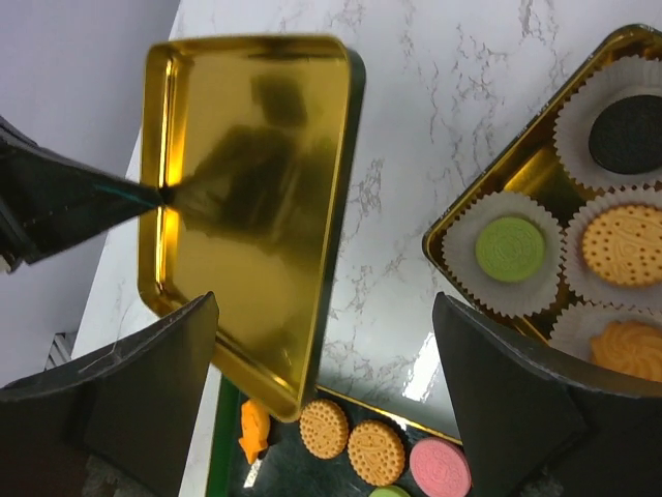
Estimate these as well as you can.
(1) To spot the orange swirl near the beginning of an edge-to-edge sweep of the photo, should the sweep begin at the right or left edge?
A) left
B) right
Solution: B) right
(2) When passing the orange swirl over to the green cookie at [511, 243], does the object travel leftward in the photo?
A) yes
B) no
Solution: A) yes
